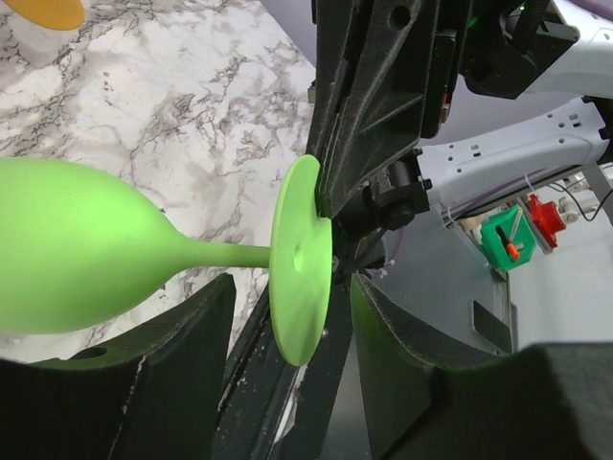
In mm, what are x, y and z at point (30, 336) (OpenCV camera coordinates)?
(-203, 74, 269)

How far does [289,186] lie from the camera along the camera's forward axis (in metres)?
0.122

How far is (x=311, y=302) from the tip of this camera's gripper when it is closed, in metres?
0.011

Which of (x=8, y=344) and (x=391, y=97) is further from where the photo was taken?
(x=8, y=344)

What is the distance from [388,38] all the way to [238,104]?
0.401 m

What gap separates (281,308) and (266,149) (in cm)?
42.7

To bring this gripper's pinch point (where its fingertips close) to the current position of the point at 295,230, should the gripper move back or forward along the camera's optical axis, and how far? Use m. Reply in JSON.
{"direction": "back", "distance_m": 0.018}

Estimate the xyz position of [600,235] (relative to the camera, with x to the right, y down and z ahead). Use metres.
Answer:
(1.911, 0.003, 2.440)

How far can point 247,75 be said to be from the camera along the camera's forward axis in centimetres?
55.0

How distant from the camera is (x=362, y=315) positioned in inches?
4.47

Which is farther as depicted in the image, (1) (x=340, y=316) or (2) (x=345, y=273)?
(2) (x=345, y=273)

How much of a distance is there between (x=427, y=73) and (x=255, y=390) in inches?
12.89

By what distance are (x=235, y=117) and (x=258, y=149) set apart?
52 millimetres

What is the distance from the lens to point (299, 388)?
409 mm

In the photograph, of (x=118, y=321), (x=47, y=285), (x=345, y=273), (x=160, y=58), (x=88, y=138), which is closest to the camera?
(x=47, y=285)

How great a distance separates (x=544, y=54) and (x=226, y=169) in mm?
332

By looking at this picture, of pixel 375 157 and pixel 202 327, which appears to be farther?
pixel 375 157

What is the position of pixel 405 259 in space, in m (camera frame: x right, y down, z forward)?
(0.169, 0.043, 0.660)

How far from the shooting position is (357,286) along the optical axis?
130 millimetres

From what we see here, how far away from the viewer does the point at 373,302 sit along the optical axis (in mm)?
109

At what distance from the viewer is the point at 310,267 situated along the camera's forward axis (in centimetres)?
14.7

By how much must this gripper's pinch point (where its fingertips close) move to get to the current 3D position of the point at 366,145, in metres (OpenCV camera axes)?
(0.032, -0.060, 0.021)

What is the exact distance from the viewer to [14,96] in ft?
1.047

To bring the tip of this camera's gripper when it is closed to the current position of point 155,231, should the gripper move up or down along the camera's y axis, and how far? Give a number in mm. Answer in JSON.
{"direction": "up", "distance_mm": 20}

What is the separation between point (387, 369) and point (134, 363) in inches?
1.97

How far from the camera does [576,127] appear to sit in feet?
1.316

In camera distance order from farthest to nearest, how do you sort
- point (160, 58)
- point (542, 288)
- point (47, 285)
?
point (542, 288) > point (160, 58) > point (47, 285)
